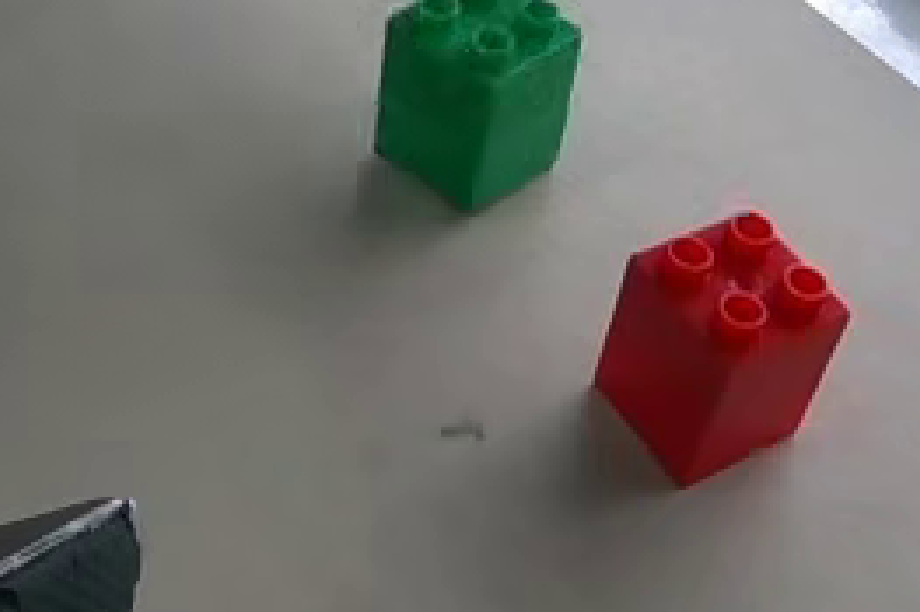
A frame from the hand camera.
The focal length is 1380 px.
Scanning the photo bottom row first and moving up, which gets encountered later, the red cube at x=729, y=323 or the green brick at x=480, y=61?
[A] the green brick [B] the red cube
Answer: [A] the green brick
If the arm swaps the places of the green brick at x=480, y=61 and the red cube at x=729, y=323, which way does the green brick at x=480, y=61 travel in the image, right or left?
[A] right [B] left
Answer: [A] right
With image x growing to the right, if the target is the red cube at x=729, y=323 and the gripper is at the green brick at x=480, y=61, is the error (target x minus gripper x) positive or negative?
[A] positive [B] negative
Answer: [A] positive
